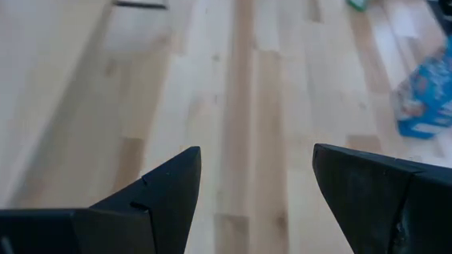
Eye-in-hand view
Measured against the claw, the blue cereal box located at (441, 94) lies right.
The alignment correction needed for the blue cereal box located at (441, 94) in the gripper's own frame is 23.4 cm to the right and 2.8 cm down.
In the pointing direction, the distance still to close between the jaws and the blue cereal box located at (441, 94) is 19.4 cm.
